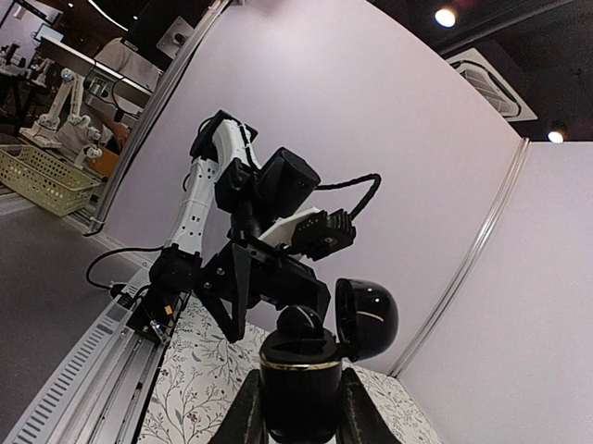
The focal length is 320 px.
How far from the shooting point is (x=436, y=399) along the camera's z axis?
753 millimetres

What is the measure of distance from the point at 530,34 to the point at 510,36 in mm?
218

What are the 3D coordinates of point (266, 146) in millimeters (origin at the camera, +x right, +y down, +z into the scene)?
(-78, -183, 765)

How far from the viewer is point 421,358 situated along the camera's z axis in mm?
908

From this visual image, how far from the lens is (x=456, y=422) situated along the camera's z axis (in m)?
0.647

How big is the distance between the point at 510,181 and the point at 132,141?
3.733 feet

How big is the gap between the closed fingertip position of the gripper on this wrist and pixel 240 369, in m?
0.540

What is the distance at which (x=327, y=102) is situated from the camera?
0.768 m

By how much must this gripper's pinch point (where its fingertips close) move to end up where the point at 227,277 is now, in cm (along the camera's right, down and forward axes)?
(-6.1, -0.4, 16.8)

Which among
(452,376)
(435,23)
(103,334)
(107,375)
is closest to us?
(107,375)

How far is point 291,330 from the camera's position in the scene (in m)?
0.085

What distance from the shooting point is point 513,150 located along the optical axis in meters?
0.895

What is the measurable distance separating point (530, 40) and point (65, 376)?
341.6 cm

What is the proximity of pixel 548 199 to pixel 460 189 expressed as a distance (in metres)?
0.284

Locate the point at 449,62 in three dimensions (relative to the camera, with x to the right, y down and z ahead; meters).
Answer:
(1.311, -1.365, 2.276)

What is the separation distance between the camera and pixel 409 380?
2.934 feet

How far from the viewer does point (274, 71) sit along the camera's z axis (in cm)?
73.1

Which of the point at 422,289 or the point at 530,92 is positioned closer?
the point at 422,289

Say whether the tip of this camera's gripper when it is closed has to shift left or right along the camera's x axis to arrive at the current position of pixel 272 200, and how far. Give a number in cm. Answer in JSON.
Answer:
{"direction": "left", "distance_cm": 2.9}

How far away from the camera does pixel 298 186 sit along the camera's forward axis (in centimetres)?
34.0

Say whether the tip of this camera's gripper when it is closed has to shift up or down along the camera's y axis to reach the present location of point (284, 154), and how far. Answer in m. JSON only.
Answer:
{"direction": "up", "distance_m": 0.125}

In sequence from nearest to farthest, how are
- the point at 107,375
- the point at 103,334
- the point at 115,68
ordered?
the point at 107,375 < the point at 103,334 < the point at 115,68

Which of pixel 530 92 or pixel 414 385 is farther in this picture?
pixel 530 92

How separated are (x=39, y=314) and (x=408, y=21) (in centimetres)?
309.0

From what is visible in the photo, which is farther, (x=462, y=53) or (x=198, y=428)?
(x=462, y=53)

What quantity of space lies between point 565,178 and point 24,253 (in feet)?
4.389

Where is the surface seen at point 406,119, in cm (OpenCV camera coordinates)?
(30.0, -27.9, 81.1)
